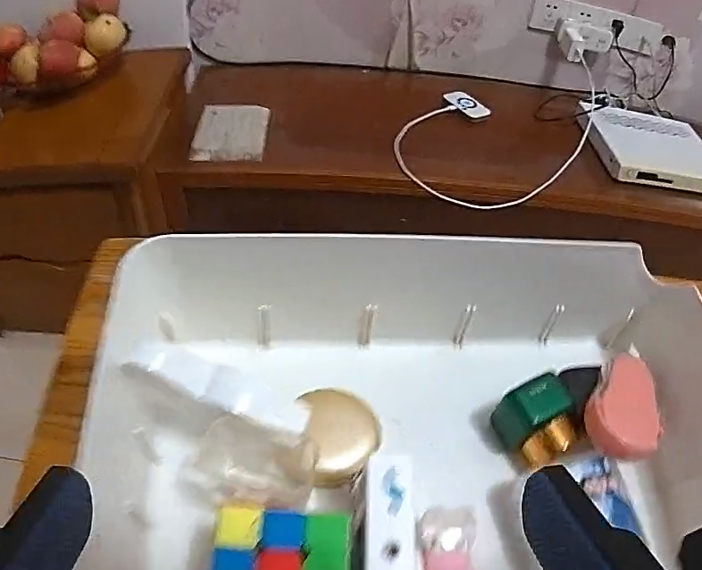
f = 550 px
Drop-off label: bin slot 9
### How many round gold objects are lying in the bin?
One.

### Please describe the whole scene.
A large white plastic bin holding a mix of small items, including a colorful puzzle cube and a round gold object, sits on a wooden surface. Behind it is a brown wooden cabinet with a white device, a white cable and a power strip on the wall above. Some fruit is piled in a bowl at the upper left, and dark gripper fingers show at the bottom.

### I'd like the distance from the camera to the white tray located at 533,258. Use cm. Leave out the unit.
28.8

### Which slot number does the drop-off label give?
The label gives slot 9.

### Depth estimate for pixel 23,187, please. Use cm. Leave out the unit.
73.8

### Please verify whether the lens is less than 50 cm from the gold lid located at 343,434.
Yes

### Please report the distance between the lens and the point located at 390,557. Use cm. Leave out the unit.
19.8

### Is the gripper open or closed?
It is open.

